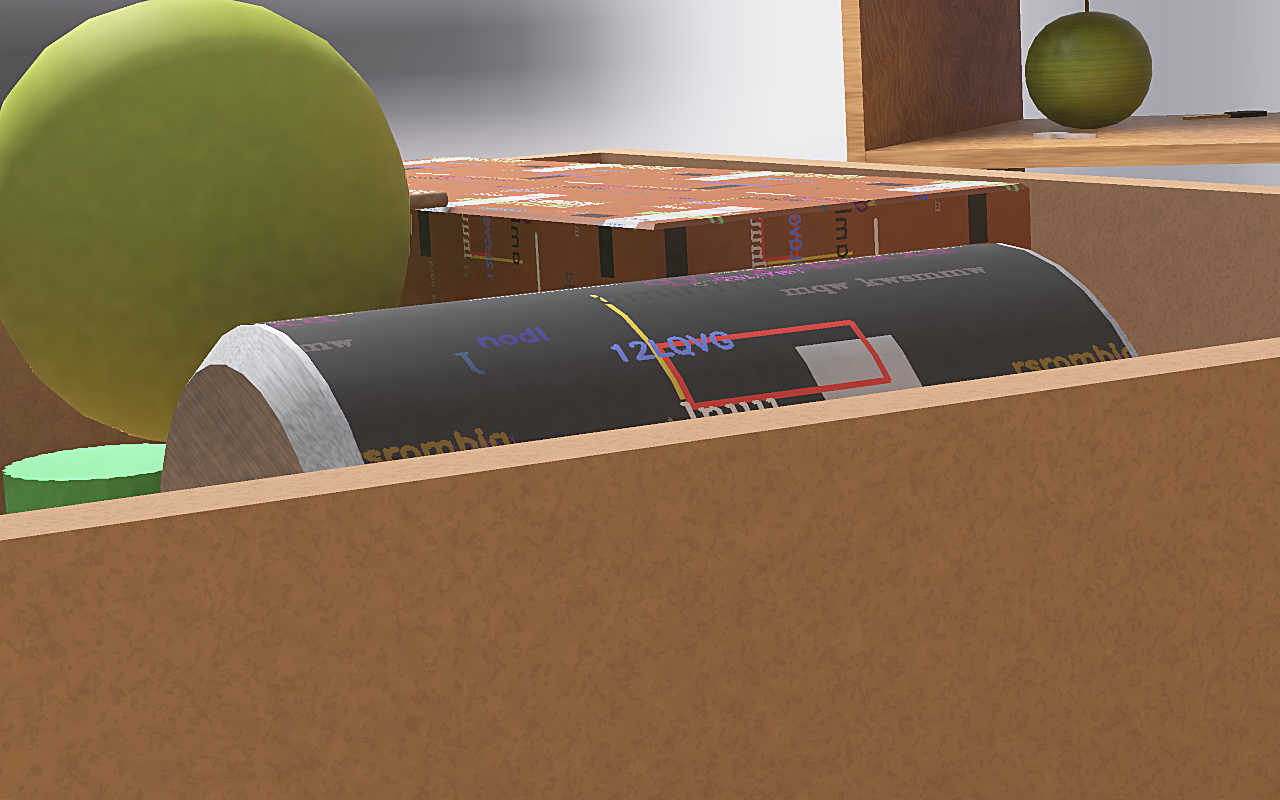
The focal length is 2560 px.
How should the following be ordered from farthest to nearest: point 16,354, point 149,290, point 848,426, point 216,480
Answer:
point 16,354 → point 149,290 → point 216,480 → point 848,426

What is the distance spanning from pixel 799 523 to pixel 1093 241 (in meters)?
0.248

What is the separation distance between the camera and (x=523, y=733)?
0.206 meters

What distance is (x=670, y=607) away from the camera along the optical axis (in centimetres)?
21.1

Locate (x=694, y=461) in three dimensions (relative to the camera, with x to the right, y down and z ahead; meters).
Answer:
(0.004, 0.005, 0.210)

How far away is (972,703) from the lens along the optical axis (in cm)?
22.6

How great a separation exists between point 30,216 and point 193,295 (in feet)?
0.090

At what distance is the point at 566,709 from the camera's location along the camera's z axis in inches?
8.17

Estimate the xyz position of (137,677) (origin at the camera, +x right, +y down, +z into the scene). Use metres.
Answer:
(-0.037, 0.021, 0.190)

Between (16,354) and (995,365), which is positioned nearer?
(995,365)

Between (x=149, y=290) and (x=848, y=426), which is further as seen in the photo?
(x=149, y=290)

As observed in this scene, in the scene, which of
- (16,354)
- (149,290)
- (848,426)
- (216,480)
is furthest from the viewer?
(16,354)

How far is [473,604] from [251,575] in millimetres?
19

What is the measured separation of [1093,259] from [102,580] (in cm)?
29.2

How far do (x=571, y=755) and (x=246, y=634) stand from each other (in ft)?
0.099

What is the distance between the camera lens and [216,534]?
0.192m

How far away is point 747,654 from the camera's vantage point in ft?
0.705

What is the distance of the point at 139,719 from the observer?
0.625 feet

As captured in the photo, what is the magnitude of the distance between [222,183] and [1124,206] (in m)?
0.163

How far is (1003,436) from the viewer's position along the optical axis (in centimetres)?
22.5

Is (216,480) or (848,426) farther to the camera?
(216,480)

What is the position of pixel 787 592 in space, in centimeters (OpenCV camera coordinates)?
(1.2, 1.6, 21.6)

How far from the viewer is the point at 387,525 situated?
198 mm
